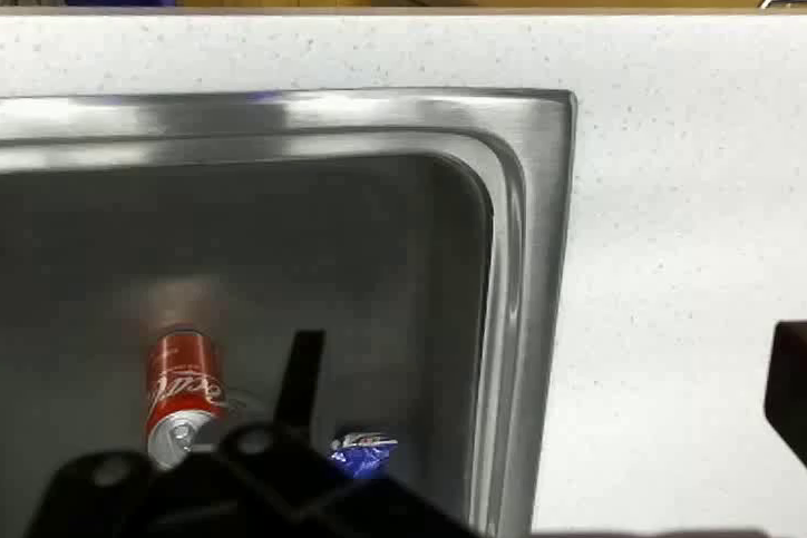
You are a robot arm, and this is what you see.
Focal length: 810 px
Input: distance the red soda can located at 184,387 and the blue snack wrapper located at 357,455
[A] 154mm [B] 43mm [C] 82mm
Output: A
